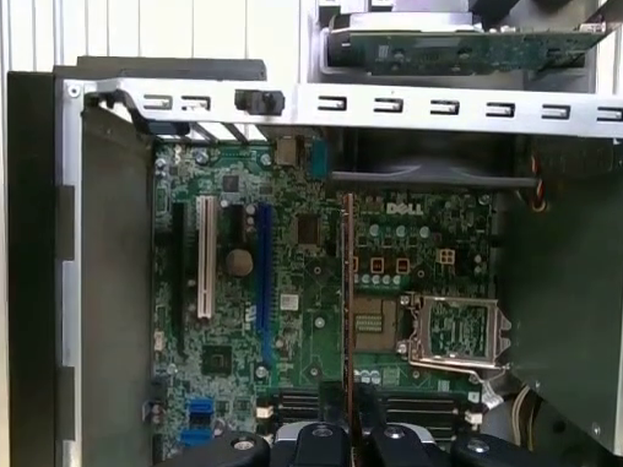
[INFO] depth of point (551, 401) (mm): 269
[INFO] point (16, 336) distance to camera (mm): 198
[INFO] point (438, 413) distance from lens (mm): 349
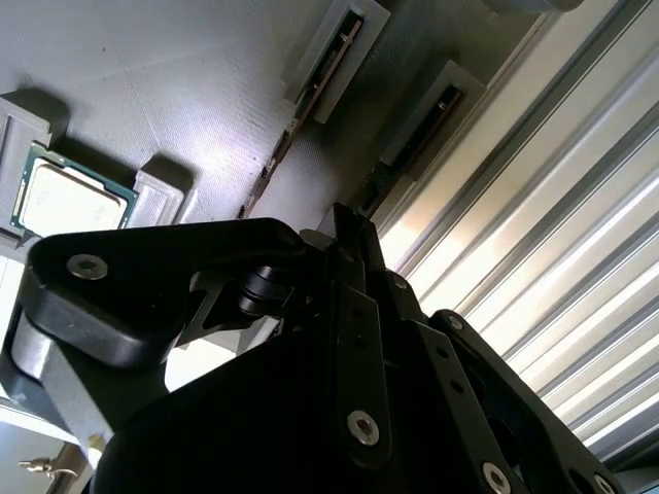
[INFO] depth of point (587, 365) (mm): 217
[INFO] point (558, 396) distance to camera (mm): 229
[INFO] point (266, 170) distance from lens (mm): 157
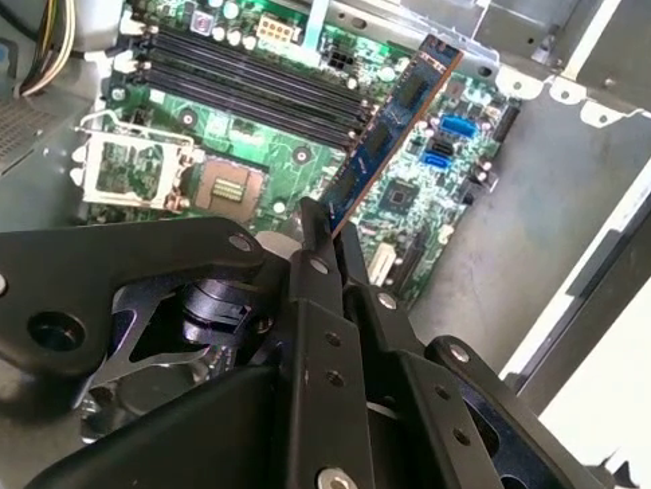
[INFO] depth of point (308, 343) (mm): 88
[INFO] point (630, 376) distance to camera (mm): 486
[INFO] point (530, 235) distance from lens (mm): 299
